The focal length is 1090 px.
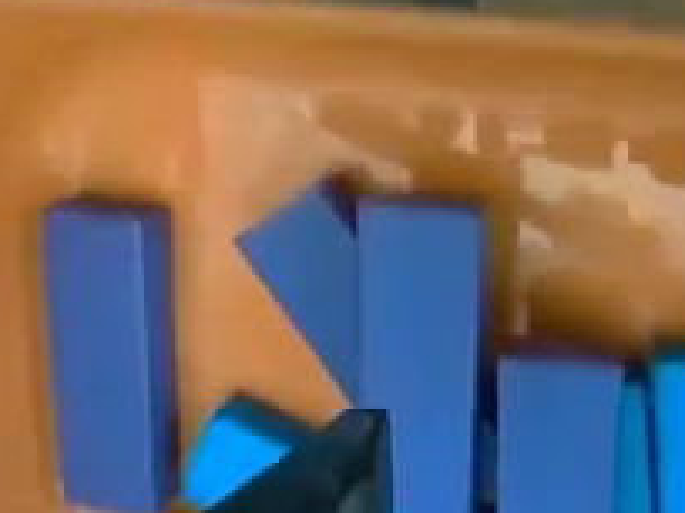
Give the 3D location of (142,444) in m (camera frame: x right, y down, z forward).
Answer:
(-0.045, 0.044, 0.261)

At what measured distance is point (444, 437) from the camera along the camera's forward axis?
0.746 ft

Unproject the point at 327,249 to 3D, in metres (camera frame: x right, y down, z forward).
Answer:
(-0.002, -0.001, 0.236)

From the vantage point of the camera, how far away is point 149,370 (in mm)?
256

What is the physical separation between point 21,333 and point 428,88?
0.115 m

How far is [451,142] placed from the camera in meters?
0.231

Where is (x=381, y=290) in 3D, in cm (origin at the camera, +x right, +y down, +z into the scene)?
(0.9, 0.7, 22.4)

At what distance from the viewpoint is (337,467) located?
0.089 metres

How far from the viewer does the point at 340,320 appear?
9.38 inches

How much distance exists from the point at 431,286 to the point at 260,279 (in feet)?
0.146

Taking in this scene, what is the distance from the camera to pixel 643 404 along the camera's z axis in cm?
22.3

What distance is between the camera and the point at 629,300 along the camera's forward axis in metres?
0.227

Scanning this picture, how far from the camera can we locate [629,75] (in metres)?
0.212

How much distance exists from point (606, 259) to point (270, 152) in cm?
7.7

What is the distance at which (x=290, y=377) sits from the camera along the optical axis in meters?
0.256

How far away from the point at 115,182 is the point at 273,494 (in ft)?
0.599

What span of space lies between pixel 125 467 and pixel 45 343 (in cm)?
3.6

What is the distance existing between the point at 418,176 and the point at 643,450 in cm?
7.6
